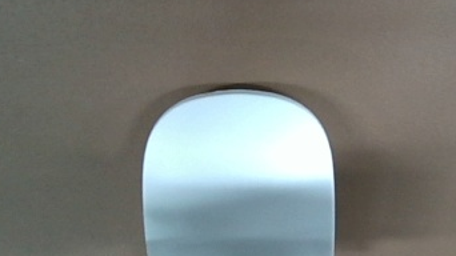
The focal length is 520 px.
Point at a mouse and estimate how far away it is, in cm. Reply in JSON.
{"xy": [238, 168], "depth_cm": 15.8}
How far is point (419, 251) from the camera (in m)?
0.19
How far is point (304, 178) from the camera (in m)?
0.16
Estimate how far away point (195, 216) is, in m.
0.16
